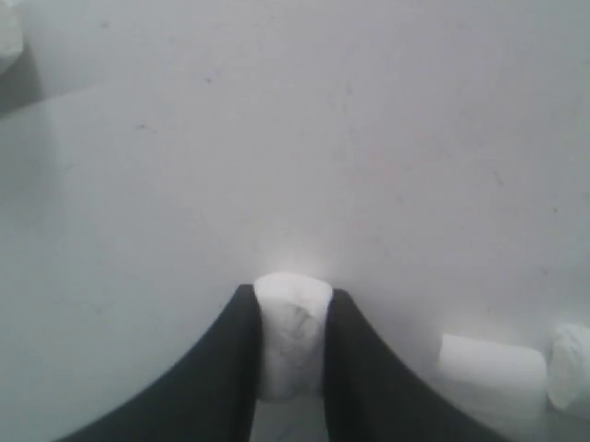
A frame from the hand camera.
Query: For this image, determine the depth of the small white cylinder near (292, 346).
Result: The camera is 0.111 m from the small white cylinder near (292, 346).
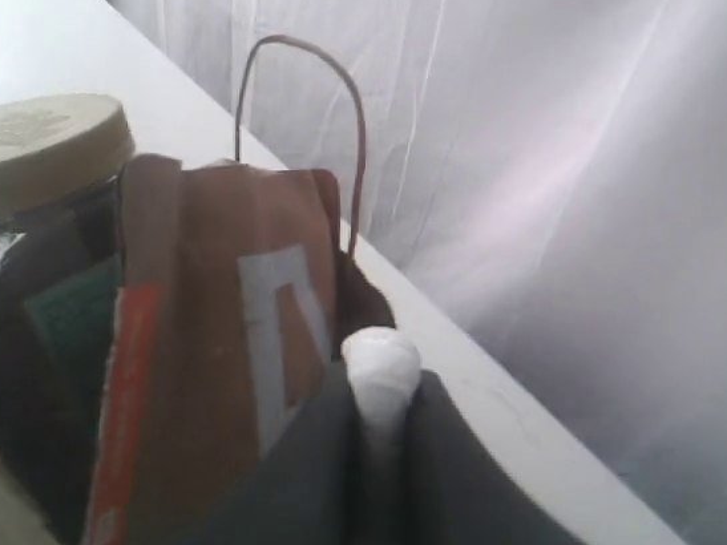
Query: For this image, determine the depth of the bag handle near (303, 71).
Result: The camera is 0.850 m from the bag handle near (303, 71).
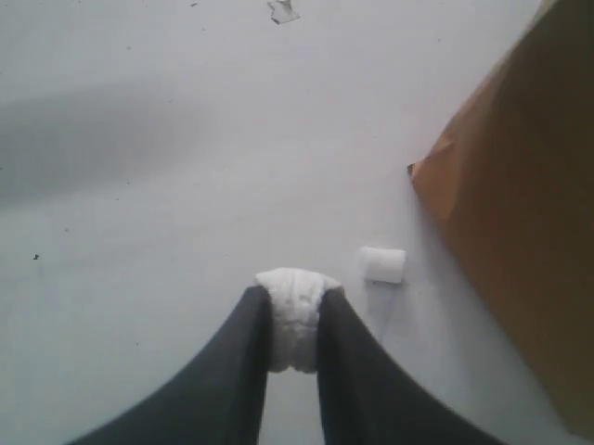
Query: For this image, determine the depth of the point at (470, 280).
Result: The camera is 0.316 m from the point at (470, 280).
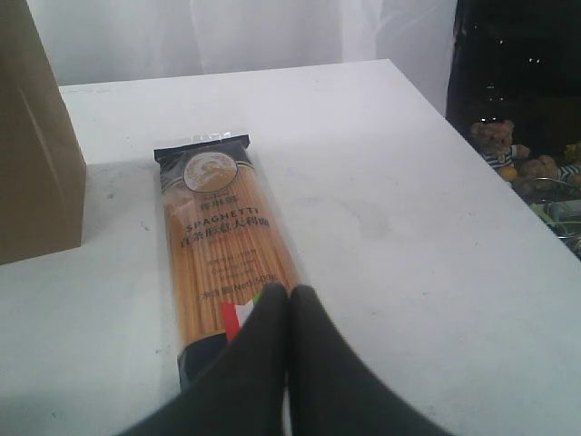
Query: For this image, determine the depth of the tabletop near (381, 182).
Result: The camera is 0.445 m from the tabletop near (381, 182).
